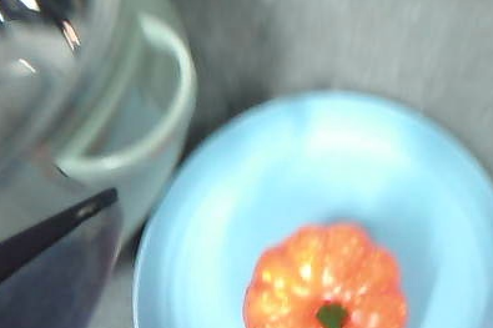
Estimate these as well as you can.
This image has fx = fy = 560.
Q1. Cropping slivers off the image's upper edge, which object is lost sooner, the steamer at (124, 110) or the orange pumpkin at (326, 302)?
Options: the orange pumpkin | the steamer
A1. the steamer

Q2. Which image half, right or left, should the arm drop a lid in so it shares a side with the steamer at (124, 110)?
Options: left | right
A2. left

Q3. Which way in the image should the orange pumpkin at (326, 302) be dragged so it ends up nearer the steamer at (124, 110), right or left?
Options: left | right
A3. left

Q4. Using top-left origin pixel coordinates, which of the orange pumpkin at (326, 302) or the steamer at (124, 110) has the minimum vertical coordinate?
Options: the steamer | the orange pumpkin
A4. the steamer

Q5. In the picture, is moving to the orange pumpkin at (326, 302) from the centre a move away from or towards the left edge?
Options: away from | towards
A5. away from

